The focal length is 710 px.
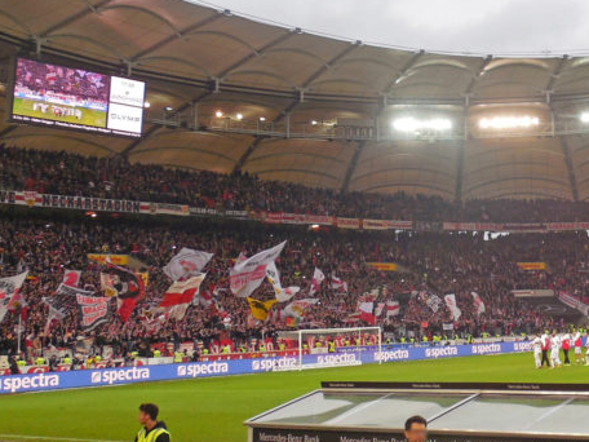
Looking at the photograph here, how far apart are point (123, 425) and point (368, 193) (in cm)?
4538

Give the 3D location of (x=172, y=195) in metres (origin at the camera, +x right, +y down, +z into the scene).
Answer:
(-8.33, -1.71, 49.26)

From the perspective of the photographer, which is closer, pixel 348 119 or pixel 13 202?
pixel 13 202

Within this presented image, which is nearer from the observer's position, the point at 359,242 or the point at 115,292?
the point at 115,292

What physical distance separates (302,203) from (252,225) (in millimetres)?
4349

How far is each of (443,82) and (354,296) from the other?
16.4 m

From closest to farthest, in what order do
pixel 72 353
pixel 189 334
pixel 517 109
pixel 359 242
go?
pixel 72 353
pixel 189 334
pixel 517 109
pixel 359 242

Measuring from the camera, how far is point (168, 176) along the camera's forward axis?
51.3 metres

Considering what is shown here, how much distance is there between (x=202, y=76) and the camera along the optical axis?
4327cm

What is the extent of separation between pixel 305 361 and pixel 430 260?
25095 millimetres

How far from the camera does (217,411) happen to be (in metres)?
20.3

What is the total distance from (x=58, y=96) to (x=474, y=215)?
38.7 meters

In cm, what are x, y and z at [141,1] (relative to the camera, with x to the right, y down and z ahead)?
(-747, -1071, 3561)

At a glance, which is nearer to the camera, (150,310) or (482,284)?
(150,310)

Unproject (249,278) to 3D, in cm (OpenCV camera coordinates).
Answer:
(-241, 313, 3877)

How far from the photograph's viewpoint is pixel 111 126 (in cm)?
3672

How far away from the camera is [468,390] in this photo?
348 inches

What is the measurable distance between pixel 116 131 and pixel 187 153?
55.7 ft

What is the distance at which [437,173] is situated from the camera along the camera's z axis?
60508mm

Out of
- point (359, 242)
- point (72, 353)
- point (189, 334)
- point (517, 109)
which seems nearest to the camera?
point (72, 353)

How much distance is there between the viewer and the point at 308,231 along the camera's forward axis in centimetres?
5890

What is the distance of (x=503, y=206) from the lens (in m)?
62.7

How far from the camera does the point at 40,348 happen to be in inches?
1329
